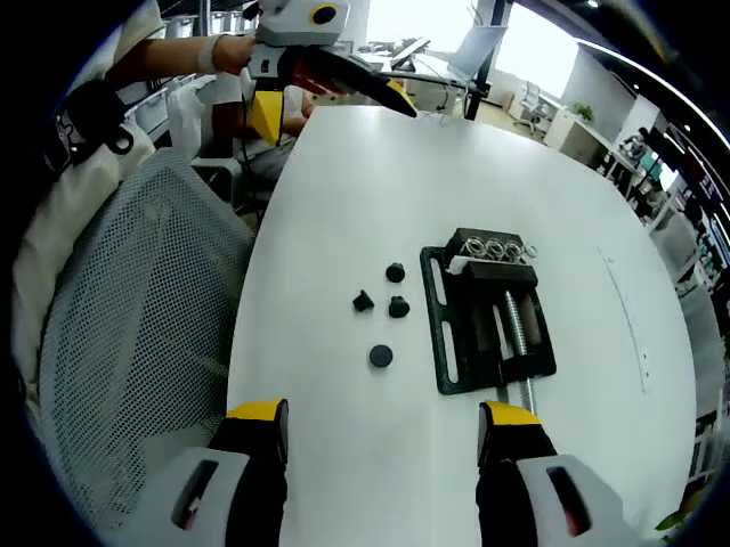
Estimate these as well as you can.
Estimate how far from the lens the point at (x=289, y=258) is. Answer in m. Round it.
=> Approximately 0.24m.
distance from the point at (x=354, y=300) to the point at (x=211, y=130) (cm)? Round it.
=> Approximately 100cm.
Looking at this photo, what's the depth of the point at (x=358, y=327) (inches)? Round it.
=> Approximately 8in.
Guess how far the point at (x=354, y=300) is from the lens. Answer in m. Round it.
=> Approximately 0.21m.
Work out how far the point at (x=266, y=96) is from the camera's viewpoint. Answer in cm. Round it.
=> Approximately 11cm.
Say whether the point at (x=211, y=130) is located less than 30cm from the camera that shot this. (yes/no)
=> No.
